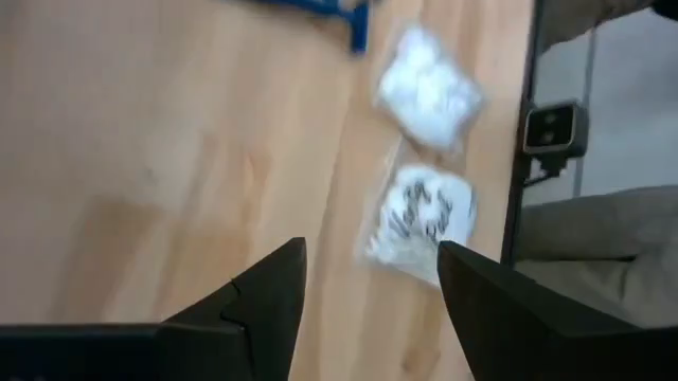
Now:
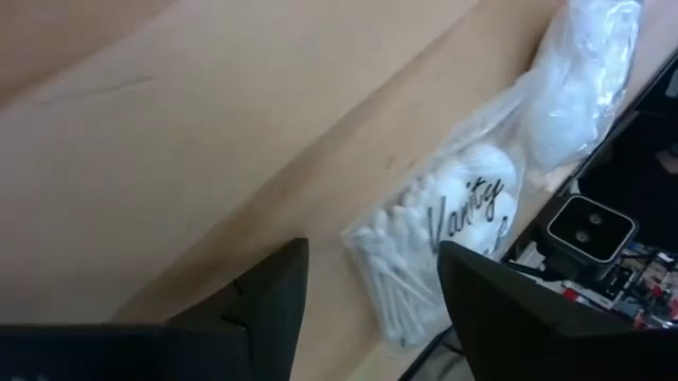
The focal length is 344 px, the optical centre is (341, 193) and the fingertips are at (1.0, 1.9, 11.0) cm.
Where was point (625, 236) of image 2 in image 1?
[573, 116]
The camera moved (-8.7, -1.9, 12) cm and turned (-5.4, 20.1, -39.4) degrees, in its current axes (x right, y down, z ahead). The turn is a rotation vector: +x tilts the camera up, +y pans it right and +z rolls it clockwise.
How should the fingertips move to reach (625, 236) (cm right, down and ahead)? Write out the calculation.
In image 1: (573, 116)
Lens distortion: small
Without the rotation = (573, 116) rotated by (5.4, -20.1, 39.4) degrees = (440, 203)
Parallax in x = 440 - 625 = -185 px
Pixels from centre = 440 - 341 = 99 px
Depth = (focal length * move right - pixels from centre * move ahead) / parallax = (344 * (-8.7) - 99 * 12) / (-185) = (-2992.8 - 1188) / (-185) = -4180.8 / (-185) = 22.6 cm
Right of the camera ~ 18.9 cm
Down from the camera ~ 2.8 cm
From the fingertips = (right, down, depth) - fingertips = (18.9, 2.8, 22.6) - (1.0, 1.9, 11.0) = (17.9, 0.9, 11.6) cm
Between the fingers? no
